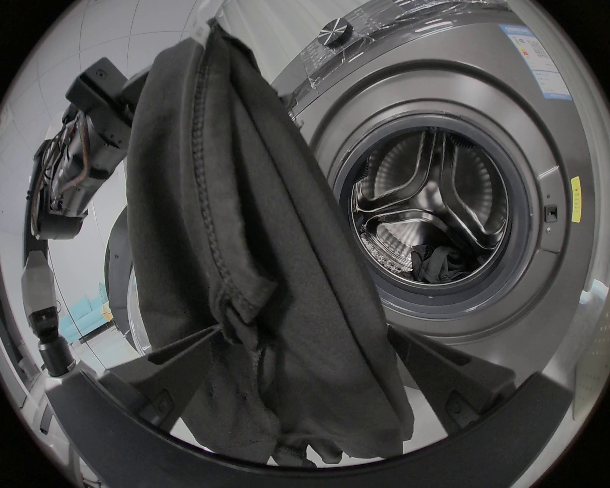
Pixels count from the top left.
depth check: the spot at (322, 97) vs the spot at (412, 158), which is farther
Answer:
The spot at (412, 158).
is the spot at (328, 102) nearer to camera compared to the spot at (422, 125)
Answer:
Nope.
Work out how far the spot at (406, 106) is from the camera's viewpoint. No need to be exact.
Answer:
About 158 mm.
